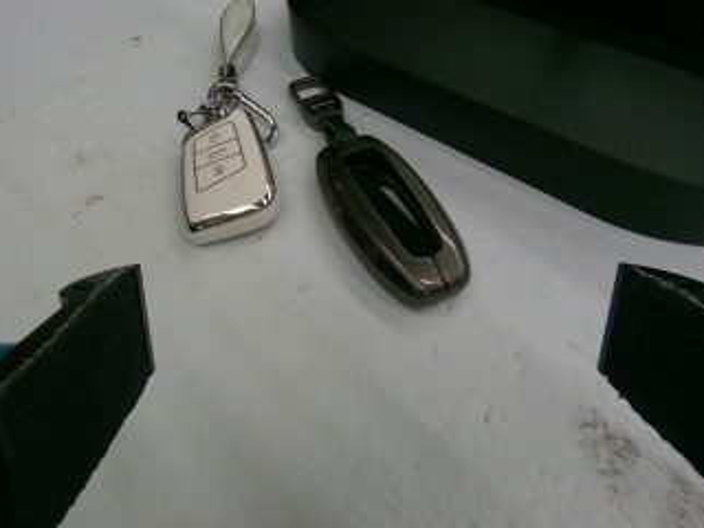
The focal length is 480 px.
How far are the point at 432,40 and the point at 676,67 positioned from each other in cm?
13.4

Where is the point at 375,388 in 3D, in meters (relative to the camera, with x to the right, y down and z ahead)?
(0.007, 0.041, 0.160)

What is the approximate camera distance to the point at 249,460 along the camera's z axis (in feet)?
0.47

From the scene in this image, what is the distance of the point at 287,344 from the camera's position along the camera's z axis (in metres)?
0.17

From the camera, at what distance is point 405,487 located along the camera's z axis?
5.55 inches

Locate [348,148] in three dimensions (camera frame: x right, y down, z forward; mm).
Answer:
(-2, -51, 210)

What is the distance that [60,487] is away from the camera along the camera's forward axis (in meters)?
0.06

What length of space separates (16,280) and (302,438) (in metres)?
0.13

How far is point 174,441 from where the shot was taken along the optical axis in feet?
0.47

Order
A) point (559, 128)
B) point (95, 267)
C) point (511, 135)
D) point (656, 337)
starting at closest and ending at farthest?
point (656, 337) → point (95, 267) → point (511, 135) → point (559, 128)

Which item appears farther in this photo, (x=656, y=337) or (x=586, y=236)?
(x=586, y=236)

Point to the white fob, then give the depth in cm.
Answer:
(227, 183), 19.8 cm

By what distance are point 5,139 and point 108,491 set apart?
197 millimetres

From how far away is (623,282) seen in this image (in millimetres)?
90

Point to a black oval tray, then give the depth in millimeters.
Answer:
[562,166], 203 millimeters

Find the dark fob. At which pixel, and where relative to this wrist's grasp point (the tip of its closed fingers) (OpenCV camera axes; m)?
(392, 218), offset (0.014, -0.024, 0.076)

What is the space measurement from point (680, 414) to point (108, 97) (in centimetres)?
28.3

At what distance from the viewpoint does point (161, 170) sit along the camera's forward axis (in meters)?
0.22

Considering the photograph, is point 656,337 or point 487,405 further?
point 487,405

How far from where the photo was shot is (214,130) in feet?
0.72
